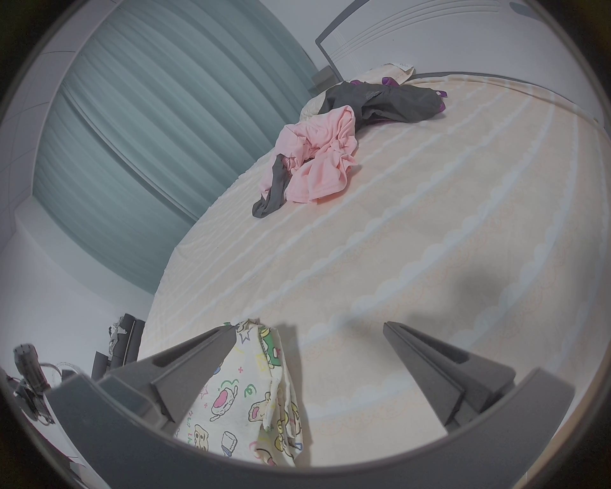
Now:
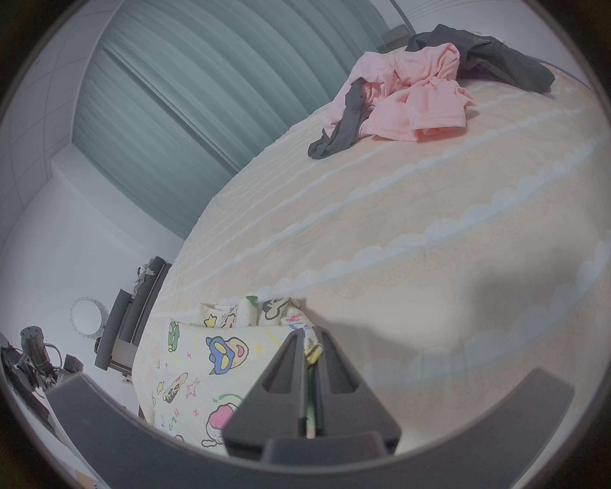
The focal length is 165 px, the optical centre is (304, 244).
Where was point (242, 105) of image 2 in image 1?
[193, 157]
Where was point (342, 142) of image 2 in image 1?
[273, 205]
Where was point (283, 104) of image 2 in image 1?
[230, 153]
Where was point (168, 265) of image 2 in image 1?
[139, 321]
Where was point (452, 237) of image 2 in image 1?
[322, 268]
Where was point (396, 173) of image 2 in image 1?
[301, 231]
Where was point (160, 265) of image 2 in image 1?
[131, 323]
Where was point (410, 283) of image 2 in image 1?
[303, 295]
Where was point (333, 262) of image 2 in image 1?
[270, 292]
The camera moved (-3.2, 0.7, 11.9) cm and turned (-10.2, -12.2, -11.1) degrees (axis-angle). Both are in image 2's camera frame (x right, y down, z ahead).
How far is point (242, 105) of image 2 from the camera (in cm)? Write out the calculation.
Match in image 1: (193, 157)
Lens distortion: too large to triangulate
Estimated depth ≈ 101.4 cm
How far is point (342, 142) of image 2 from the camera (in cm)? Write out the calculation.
Match in image 1: (273, 205)
Lens distortion: too large to triangulate
Estimated depth ≈ 24.3 cm
